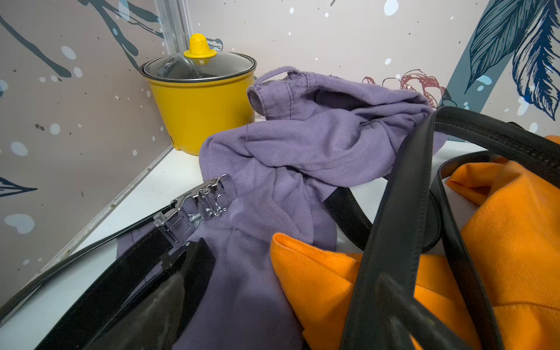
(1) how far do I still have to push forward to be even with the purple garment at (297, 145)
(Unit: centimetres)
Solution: ~15cm
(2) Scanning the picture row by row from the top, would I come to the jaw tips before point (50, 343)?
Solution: Yes
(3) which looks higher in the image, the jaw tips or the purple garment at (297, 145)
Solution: The purple garment at (297, 145)
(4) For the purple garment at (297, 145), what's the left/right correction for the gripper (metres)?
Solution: Right: 0.02m
